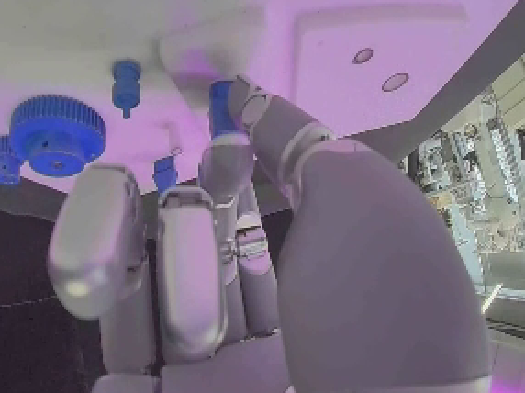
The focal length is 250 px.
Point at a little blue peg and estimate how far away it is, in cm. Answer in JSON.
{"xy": [127, 81], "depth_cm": 9.8}
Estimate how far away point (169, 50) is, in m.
0.097
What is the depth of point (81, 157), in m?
0.116
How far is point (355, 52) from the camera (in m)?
0.133
